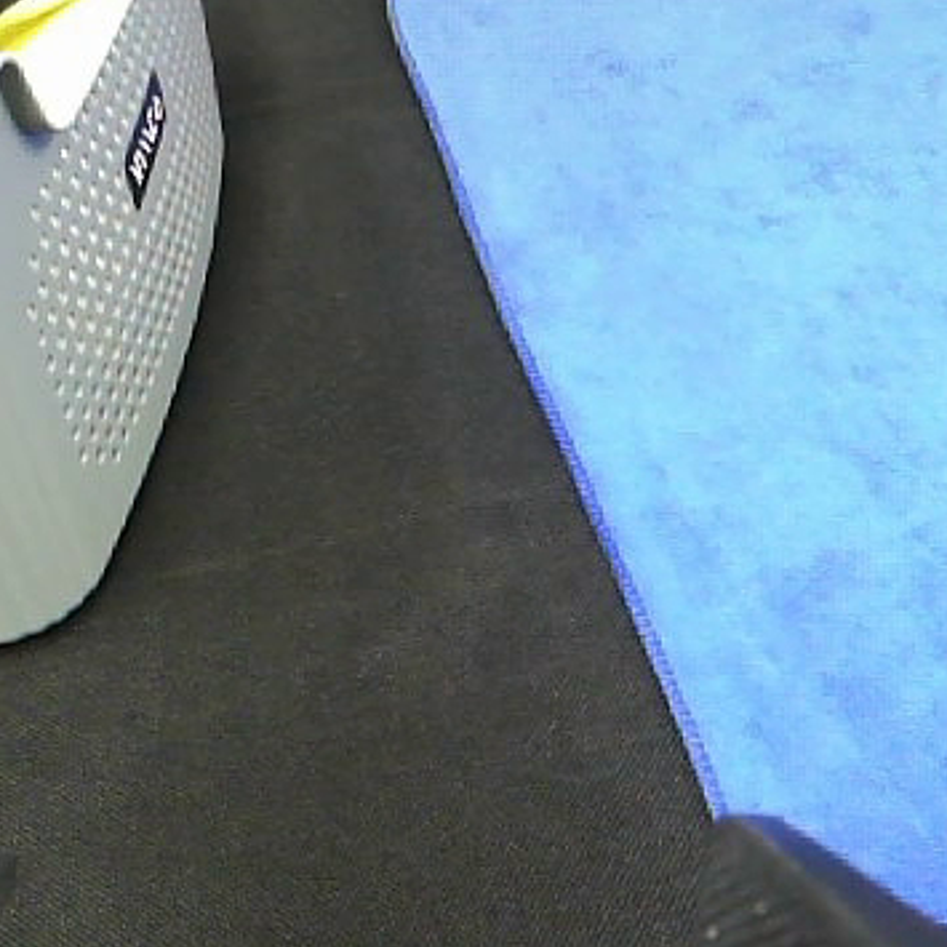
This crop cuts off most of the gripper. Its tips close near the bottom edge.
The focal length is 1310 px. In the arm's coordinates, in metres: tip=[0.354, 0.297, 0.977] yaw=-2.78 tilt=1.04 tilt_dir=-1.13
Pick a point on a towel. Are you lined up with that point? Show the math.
Towel: at (828, 364)
Going straight down, the gripper lands: below the picture
Offset right in the picture ≈ 0.175 m
Offset up in the picture ≈ 0.315 m
Picture right, in the arm's axes = (cos(yaw), sin(yaw)) = (cos(-2.78), sin(-2.78)) = (-0.935, -0.354)
Picture up, in the arm's axes = (-sin(yaw), cos(yaw)) = (0.354, -0.935)
Move = offset right · picture right + offset up · picture up = 0.175 · (-0.935, -0.354) + 0.315 · (0.354, -0.935) = (-0.052, -0.356) m
New position = tip + move = (0.354, 0.297) + (-0.052, -0.356) = (0.302, -0.059) m
Length of the move = √((-0.052)² + (-0.356)²) = 0.360 m
Lined up (within 0.02 m)? 0.360 ≥ 0.02, so no
